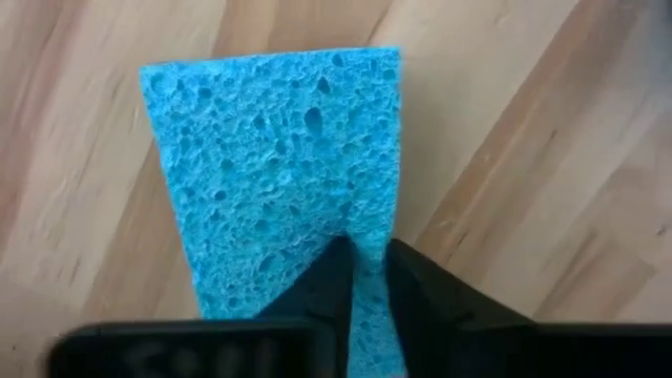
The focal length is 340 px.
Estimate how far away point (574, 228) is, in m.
0.111
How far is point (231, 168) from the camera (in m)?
0.082
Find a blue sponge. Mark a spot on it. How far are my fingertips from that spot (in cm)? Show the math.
Where the fingertips would meet: pixel (370, 252), depth ≈ 11.0 cm
Blue sponge: pixel (279, 180), depth ≈ 8.4 cm
Forward = object depth - fingertip depth = 8.4 - 11.0 = -2.6 cm
Right of the fingertips ≈ -2.5 cm
Down from the fingertips ≈ -2.2 cm
Total distance = √(forward² + right² + down²) = √((-2.6)² + (-2.5)² + (-2.2)²) = 4.2 cm
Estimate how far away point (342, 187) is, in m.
0.086
